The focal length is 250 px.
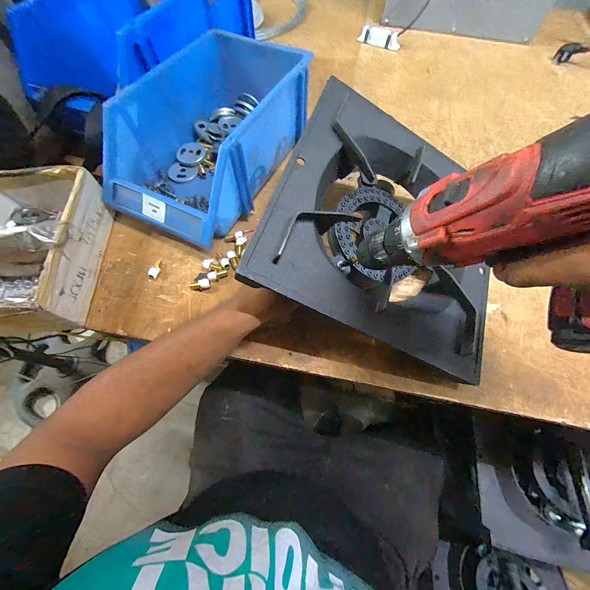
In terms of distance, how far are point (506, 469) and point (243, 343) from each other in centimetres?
62.1

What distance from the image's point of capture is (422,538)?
1.556ft

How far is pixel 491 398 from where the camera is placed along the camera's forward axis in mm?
300

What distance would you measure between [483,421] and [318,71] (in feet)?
2.970

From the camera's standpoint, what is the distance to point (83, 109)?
1.153 feet

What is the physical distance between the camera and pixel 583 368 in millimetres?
319

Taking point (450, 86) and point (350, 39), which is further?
point (350, 39)

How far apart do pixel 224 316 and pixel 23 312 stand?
0.693 ft

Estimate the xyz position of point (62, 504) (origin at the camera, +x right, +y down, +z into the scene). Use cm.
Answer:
(-19.7, 17.7, 21.5)

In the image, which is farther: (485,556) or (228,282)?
(485,556)

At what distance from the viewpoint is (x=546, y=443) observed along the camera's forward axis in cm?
52.0

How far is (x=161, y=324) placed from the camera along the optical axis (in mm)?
338

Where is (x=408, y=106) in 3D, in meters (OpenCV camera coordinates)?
(0.247, -0.408, 0.551)

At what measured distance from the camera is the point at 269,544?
0.739 ft

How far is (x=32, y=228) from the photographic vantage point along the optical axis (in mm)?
287

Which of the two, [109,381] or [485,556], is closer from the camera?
[109,381]

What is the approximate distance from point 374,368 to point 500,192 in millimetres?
239

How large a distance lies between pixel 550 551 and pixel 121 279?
0.894 meters

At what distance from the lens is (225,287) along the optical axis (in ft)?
1.197

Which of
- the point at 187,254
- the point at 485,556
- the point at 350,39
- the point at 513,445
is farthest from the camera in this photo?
the point at 350,39

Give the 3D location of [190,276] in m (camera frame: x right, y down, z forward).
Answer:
(-0.151, -0.027, 0.367)

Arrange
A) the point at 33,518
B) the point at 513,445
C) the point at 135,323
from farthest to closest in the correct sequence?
the point at 513,445 → the point at 135,323 → the point at 33,518

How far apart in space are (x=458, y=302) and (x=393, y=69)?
65.1cm
